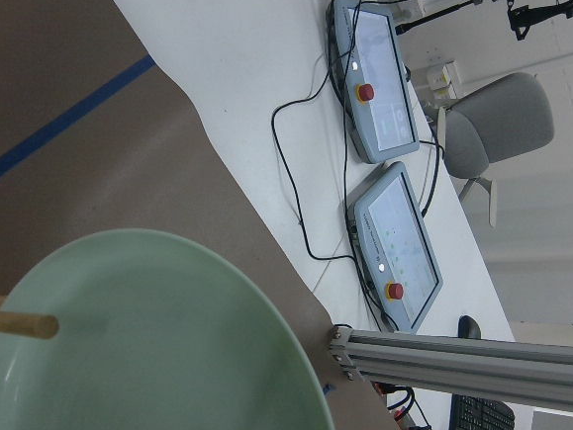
[request] Between pixel (164, 183) and pixel (110, 282), how far is it?
[a] 347 millimeters
[b] 580 millimeters
[c] 207 millimeters
[d] 124 millimeters
[reply] c
[request] How far away does pixel (189, 179) sit from the point where this was shot?
[a] 202 millimeters
[b] 420 millimeters
[c] 873 millimeters
[reply] b
[request] how much behind pixel (82, 266) is pixel (510, 87)
[a] 1328 millimeters
[b] 2649 millimeters
[c] 5284 millimeters
[reply] a
[request] For this image, determine the depth of pixel (167, 184).
[a] 216 millimeters
[b] 402 millimeters
[reply] b
